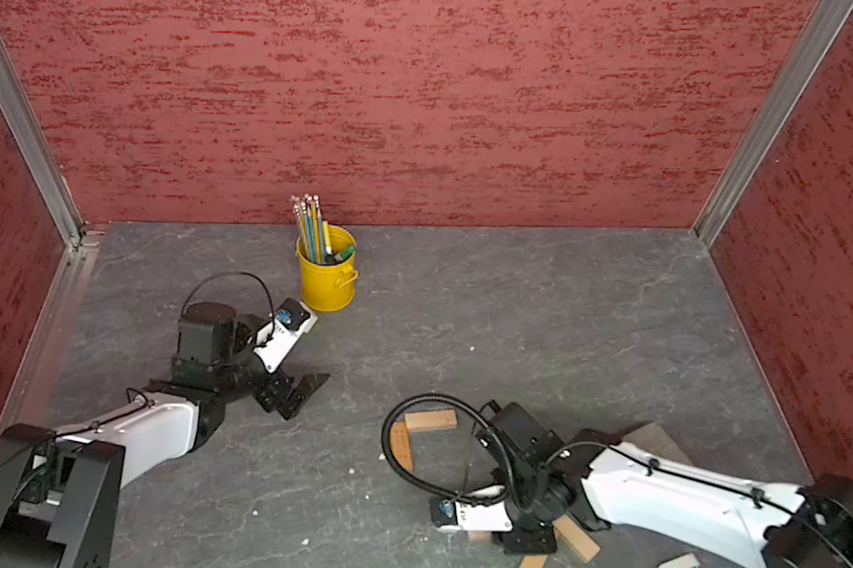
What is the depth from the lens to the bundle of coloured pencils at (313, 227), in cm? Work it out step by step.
Opposite edges: (306, 192), (320, 262)
True size ~ 11.2 cm
Size in the image = sqrt((320 - 306)**2 + (262 - 192)**2) = 71 px
Focal length ~ 660 px
Depth = focal length * true size / size in the image = 660 * 11.2 / 71 = 104.1 cm
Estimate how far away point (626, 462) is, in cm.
60.5
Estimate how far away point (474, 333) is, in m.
1.094
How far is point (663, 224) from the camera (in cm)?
126.8
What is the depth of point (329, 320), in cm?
110.7
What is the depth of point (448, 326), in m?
1.099
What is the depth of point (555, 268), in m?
1.187
